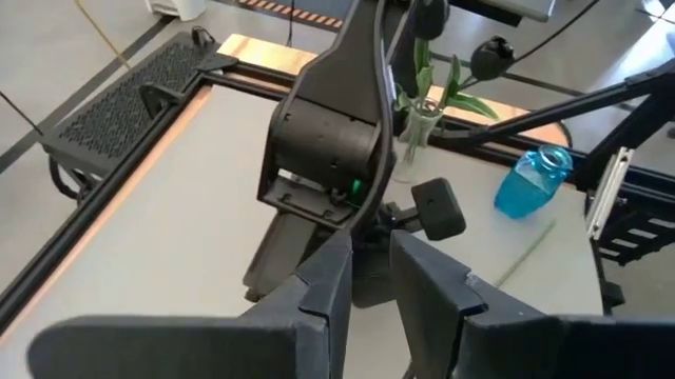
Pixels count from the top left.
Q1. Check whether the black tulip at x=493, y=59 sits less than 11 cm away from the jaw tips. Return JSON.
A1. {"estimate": false}

